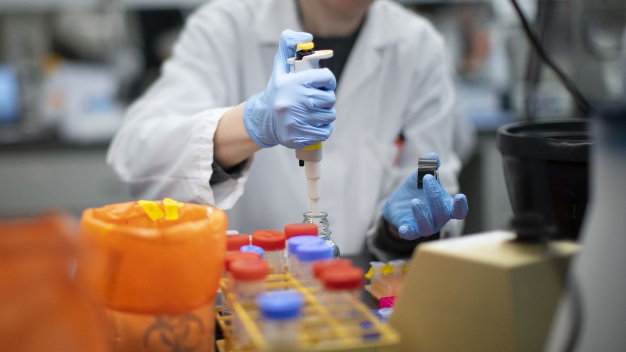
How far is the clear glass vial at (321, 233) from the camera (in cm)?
96.5
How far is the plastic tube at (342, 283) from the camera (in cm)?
63.9
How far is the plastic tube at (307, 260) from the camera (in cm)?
72.5
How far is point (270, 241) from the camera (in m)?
0.823
